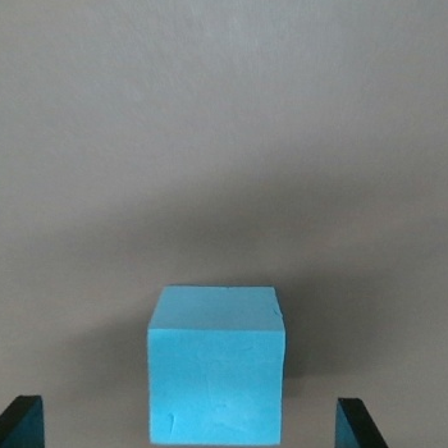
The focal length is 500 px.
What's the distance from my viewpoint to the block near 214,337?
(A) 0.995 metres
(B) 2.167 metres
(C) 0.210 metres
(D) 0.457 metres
(C) 0.210 metres
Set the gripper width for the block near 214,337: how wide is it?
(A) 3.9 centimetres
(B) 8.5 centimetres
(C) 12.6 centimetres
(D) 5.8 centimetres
(D) 5.8 centimetres
